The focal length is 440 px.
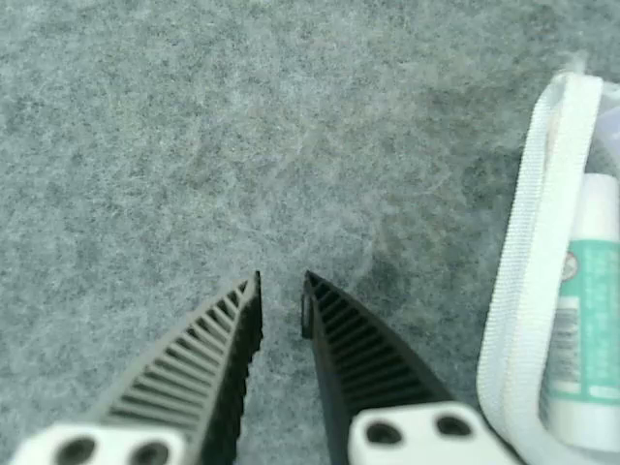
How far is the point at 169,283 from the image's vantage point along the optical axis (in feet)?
0.562

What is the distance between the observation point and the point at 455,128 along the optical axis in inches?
6.93

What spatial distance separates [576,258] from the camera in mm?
132

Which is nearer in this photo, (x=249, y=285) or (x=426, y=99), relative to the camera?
(x=249, y=285)

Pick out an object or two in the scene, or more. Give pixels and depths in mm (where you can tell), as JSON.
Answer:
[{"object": "glue stick", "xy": [590, 292], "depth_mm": 129}, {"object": "pouch", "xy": [523, 281]}]

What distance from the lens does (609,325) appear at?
4.99 inches

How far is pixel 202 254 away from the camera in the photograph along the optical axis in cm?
17.3

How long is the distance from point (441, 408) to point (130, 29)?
0.193m

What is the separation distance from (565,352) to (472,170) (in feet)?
0.246

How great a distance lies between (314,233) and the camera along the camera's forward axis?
0.564 ft

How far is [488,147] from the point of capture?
174 millimetres

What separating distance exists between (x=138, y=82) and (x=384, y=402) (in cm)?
16.5

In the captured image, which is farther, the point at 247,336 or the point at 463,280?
the point at 463,280

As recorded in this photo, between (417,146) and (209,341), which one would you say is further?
(417,146)

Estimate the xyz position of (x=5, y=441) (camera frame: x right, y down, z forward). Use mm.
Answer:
(-115, 78, 164)

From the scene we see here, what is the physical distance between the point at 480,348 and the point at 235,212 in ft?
0.350

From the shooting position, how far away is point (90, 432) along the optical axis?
7.5 cm

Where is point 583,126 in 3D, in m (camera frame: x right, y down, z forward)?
(0.083, -0.033, 0.132)
